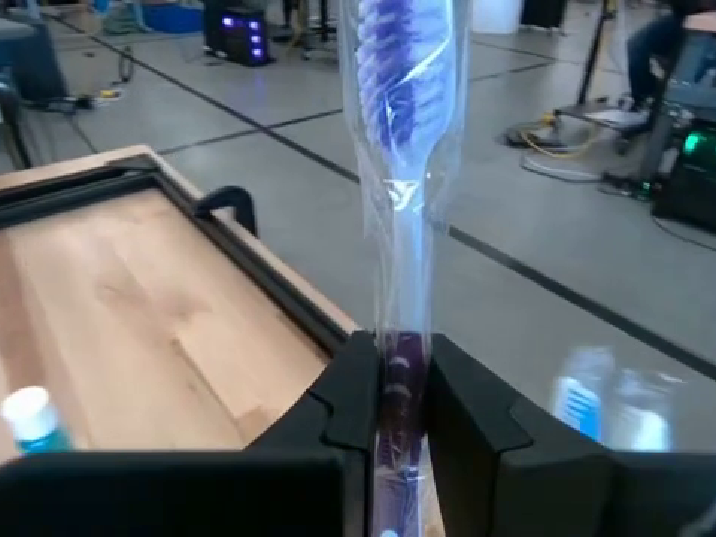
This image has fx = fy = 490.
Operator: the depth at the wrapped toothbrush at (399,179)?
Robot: 0.3 ft
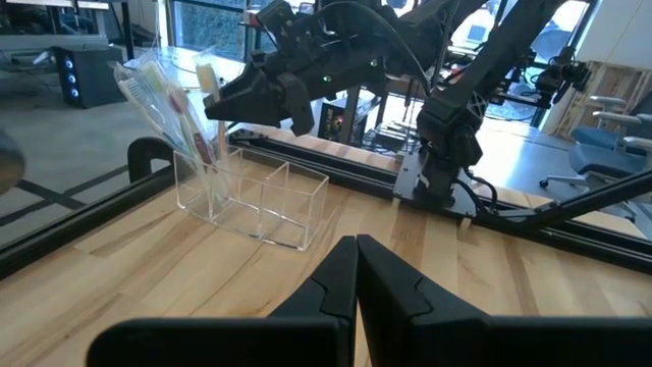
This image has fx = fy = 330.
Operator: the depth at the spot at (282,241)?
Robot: 1.3 ft
